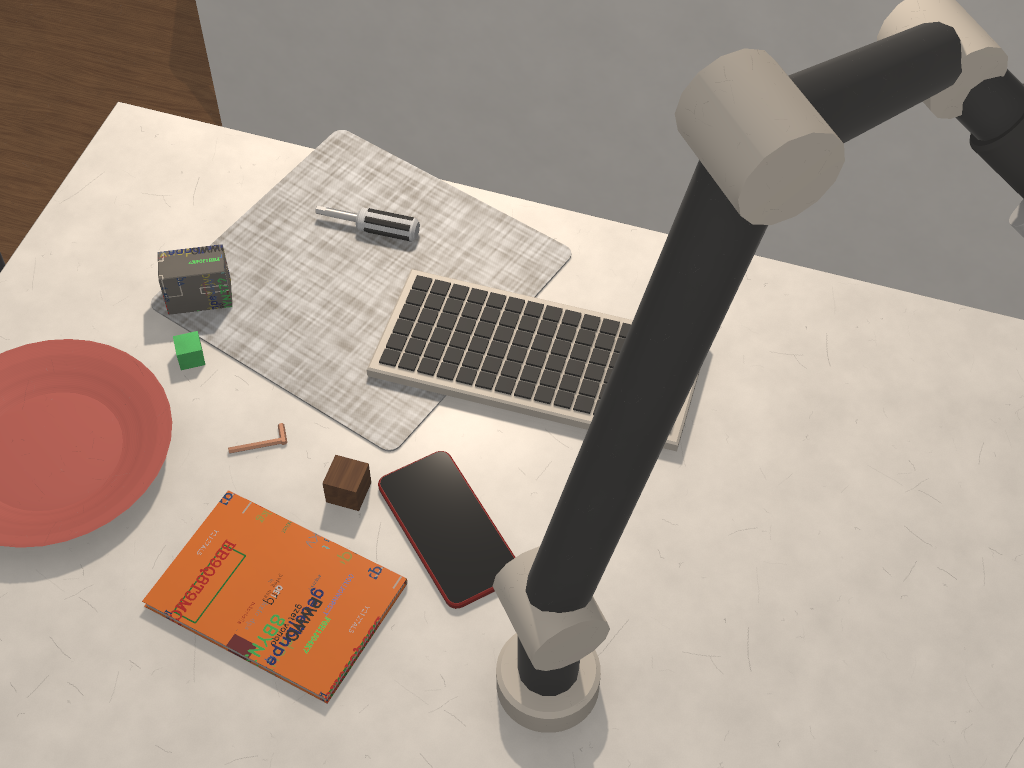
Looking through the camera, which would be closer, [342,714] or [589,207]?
[342,714]

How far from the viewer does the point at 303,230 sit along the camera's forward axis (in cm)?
157.1

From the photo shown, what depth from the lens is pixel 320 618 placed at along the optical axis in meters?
1.302

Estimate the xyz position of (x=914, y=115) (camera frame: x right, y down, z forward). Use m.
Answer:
(0.424, -0.283, 1.620)

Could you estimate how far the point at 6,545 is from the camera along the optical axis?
1329 millimetres

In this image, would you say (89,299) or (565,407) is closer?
(565,407)

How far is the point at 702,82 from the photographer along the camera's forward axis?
2.697 ft

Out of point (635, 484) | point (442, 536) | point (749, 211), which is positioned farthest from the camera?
point (442, 536)

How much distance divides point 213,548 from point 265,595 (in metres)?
0.068

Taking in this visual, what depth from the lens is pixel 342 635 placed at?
1.292 metres

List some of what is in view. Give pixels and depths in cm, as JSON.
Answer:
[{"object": "phone", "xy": [447, 527], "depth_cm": 135.6}, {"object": "hex key", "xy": [263, 443], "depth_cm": 141.3}]

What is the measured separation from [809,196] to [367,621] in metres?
0.625

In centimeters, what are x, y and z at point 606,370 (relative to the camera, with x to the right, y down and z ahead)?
(8.9, -1.3, 144.7)

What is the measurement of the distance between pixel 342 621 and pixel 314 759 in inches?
4.72

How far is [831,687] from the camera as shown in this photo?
1.274 m

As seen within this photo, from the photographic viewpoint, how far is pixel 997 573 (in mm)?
1337

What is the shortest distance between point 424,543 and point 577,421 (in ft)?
0.611

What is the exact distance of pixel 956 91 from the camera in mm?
1102
